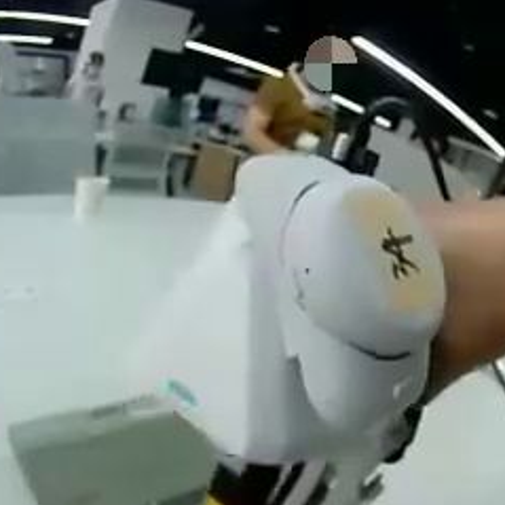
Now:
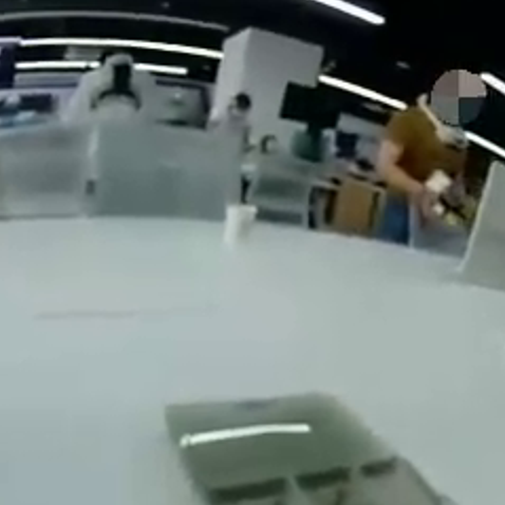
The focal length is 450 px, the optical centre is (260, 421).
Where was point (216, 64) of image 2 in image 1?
[81, 32]
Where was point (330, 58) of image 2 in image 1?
[198, 22]
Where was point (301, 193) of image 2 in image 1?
[159, 159]
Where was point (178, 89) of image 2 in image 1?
[40, 59]
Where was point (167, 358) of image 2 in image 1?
[11, 361]
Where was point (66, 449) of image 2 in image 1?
out of view
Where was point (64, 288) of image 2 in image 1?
out of view
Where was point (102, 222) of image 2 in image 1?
out of view
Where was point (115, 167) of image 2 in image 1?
out of view
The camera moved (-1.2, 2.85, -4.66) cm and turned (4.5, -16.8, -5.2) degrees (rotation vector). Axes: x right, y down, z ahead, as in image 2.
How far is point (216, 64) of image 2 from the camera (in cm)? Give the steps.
Same point in image 1: (81, 32)
Lens distortion: too large to triangulate
Depth by eye ≈ 402.2 cm
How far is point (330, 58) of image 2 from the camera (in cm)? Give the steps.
Same point in image 1: (198, 22)
Lens distortion: too large to triangulate
Depth by eye ≈ 367.0 cm
